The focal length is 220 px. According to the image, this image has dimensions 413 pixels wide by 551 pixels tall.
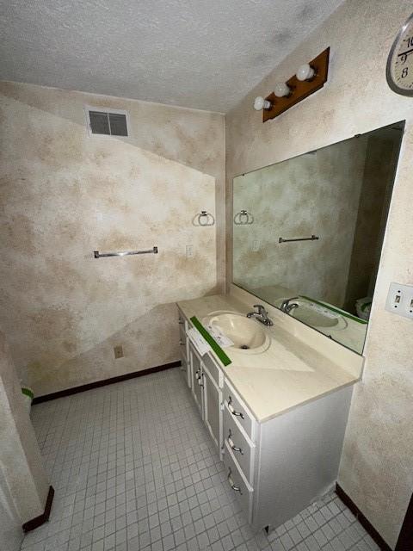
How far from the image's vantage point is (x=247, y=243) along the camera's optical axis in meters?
1.95

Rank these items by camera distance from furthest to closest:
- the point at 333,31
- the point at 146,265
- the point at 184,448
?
the point at 146,265
the point at 184,448
the point at 333,31

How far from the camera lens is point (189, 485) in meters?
1.33

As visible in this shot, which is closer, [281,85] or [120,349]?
[281,85]

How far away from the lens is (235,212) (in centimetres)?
202

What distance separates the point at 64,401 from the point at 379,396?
7.72 feet

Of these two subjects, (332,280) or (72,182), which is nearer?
(332,280)

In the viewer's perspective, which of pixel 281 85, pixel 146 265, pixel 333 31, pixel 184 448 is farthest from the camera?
pixel 146 265

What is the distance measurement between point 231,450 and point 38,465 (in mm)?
1053

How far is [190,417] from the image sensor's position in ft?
5.81

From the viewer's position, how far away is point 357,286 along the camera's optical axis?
1079 millimetres

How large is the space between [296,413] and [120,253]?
164 cm

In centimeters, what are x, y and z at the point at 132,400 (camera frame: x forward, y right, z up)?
(195, -67, -112)

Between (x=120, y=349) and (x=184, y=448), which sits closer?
(x=184, y=448)

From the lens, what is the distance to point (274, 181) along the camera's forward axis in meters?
1.56

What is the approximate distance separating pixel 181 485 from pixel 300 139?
215cm

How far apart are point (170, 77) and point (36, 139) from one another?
101 cm

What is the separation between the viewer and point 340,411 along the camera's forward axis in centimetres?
108

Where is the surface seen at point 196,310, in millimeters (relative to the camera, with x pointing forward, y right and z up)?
(1840, -83, -293)

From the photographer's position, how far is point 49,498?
48.9 inches

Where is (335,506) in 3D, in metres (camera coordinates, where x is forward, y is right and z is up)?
(1.21, 0.72, -1.28)

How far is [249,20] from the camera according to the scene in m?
1.01

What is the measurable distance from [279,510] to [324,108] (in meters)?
2.00
